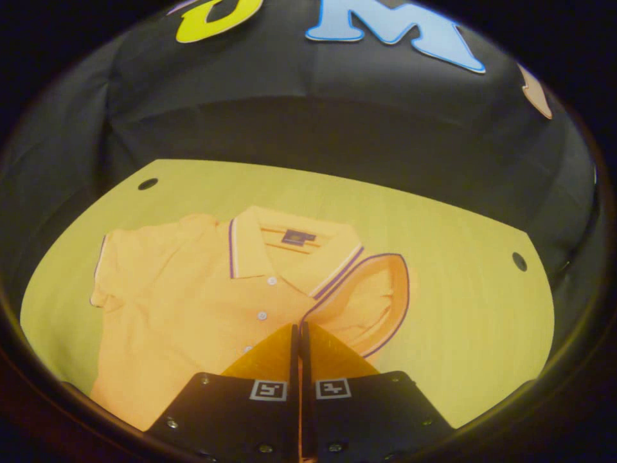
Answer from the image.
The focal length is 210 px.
> quick q: pixel (383,90) farther from cam than pixel (171,366)?
yep
> I'd like the distance from the camera to pixel (351,370). In millimetres, please. Tell me briefly.
78 mm from the camera.
> Depth estimate for pixel (254,190), please. In millimetres, please. Answer in a sentence.
The camera is 337 mm from pixel (254,190).
